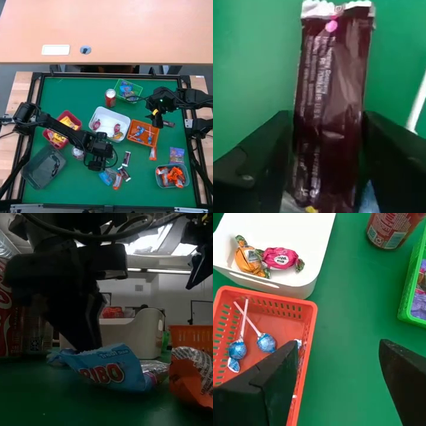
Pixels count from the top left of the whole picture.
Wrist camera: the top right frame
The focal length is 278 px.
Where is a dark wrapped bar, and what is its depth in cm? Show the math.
Position in the image: (331, 66)
Opposite edges: (294, 109), (362, 115)
Size in pixels = √((362 − 294)² + (115 − 109)²) = 68 px
True size ≈ 2.5 cm
Distance from the camera = focal length × true size ÷ size in pixels = 278 × 2.5 ÷ 68 = 10.2 cm
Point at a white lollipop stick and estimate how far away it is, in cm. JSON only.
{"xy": [425, 82], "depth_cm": 10.8}
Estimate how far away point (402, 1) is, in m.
0.115
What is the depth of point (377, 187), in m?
0.087
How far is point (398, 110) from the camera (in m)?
0.113
